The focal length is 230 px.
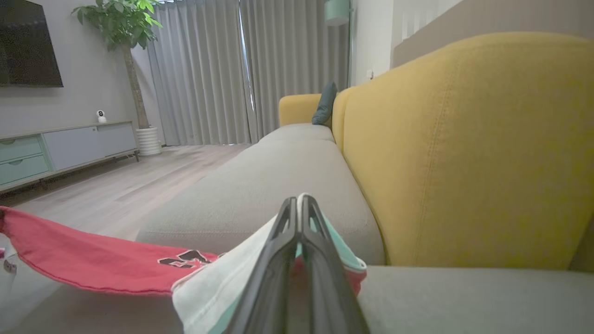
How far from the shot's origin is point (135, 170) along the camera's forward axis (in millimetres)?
2361

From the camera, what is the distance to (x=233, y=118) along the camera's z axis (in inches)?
141.32

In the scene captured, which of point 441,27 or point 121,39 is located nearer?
point 441,27

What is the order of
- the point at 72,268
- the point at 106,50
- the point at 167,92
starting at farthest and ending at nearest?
the point at 167,92
the point at 106,50
the point at 72,268

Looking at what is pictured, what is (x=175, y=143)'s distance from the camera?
12.401ft

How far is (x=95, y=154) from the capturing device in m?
2.22

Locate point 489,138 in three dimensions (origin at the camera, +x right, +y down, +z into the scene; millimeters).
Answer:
(268, -66, 312)

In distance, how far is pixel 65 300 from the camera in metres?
0.24

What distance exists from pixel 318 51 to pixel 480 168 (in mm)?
3417

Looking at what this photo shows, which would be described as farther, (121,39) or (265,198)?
(121,39)

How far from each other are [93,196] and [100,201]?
0.568 ft

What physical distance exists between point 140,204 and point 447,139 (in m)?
1.72

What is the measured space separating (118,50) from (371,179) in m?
3.69

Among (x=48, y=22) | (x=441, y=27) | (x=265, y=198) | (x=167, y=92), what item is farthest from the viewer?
(x=167, y=92)

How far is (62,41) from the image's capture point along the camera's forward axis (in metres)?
2.13

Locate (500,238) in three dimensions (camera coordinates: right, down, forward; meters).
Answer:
(0.323, 0.083, 0.354)

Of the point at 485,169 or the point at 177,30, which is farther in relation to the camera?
the point at 177,30

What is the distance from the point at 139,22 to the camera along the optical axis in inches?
101.30

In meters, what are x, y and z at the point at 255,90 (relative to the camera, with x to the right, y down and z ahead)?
(-0.638, -1.431, 3.430)

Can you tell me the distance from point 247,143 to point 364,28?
2.26m

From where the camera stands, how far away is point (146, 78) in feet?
10.79

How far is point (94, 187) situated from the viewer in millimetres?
1903

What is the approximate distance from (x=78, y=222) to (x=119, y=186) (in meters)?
0.69
